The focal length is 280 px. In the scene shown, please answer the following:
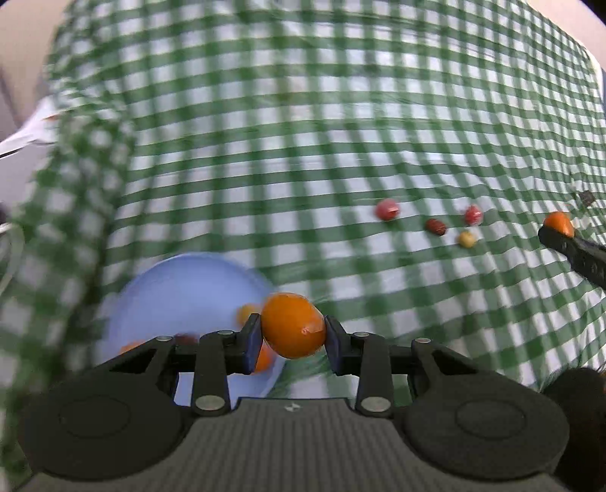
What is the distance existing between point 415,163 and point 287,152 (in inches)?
9.11

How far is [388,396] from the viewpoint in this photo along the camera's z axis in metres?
0.062

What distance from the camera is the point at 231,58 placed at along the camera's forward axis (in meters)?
0.416

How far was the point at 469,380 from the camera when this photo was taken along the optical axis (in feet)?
0.199

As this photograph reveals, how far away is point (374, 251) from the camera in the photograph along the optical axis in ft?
1.173

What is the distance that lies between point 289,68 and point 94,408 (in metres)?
0.551

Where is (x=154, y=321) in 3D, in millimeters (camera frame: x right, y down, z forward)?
(-158, 80, 285)

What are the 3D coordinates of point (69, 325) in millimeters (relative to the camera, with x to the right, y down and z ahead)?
(-252, 83, 233)

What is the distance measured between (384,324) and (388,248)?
108mm

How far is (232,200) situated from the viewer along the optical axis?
1.328ft

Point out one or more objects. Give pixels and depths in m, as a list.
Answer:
- oval orange fruit (291, 326): 0.132 m
- green-and-white checked tablecloth (303, 151): 0.465 m
- pale blue plate (178, 294): 0.306 m

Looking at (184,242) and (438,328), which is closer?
(438,328)

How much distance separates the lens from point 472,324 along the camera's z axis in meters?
0.292

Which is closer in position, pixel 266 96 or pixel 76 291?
pixel 76 291

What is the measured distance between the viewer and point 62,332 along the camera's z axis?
21.4 centimetres

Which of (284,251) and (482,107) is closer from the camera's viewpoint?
(284,251)

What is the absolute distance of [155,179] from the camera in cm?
43.0

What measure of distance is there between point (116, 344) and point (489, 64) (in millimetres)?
896
